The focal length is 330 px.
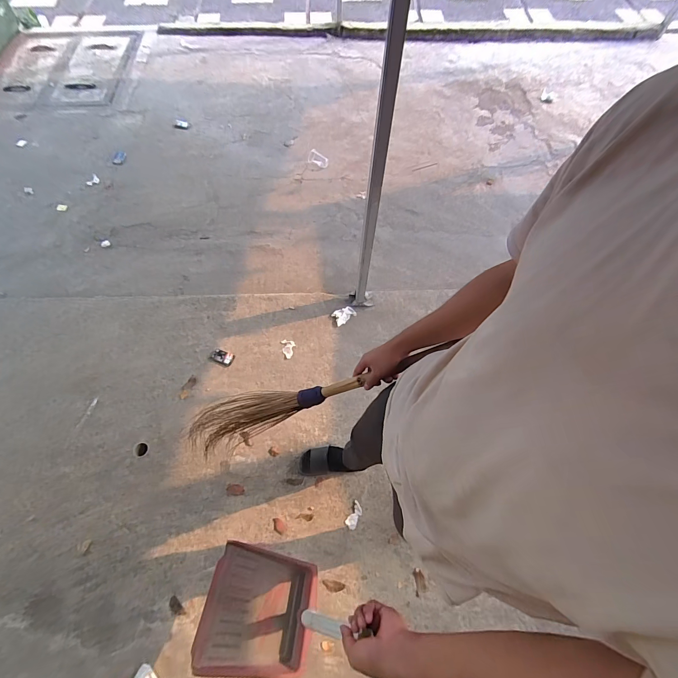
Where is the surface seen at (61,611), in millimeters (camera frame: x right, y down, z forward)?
(-949, 932, 1133)

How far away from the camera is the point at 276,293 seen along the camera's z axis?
173.1 cm

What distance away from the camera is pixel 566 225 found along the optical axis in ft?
0.86

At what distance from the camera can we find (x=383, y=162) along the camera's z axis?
3.422ft

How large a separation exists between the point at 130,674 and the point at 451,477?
1.42 metres

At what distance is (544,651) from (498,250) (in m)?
1.96

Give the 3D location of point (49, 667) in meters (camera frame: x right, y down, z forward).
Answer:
(-0.937, 1.062, 1.070)

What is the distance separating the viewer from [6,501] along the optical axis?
126.4cm

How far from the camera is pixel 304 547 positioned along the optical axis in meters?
1.24

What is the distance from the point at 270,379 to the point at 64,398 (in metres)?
0.89

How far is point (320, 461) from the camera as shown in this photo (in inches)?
51.72

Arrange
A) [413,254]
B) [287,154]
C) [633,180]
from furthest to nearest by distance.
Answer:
[287,154]
[413,254]
[633,180]

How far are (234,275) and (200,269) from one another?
0.19 metres

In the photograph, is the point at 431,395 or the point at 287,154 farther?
the point at 287,154

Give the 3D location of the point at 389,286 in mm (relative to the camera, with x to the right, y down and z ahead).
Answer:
(271, -280, 1779)

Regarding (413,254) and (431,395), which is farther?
(413,254)

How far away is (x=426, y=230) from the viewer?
2038 mm

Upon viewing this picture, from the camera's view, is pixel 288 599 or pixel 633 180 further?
pixel 288 599

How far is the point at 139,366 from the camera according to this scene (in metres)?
1.52

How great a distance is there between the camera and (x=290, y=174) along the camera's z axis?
86.15 inches

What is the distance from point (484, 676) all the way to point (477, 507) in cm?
22.6

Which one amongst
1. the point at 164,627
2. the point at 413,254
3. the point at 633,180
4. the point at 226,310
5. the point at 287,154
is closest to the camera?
the point at 633,180

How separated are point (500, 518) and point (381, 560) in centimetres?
119.2
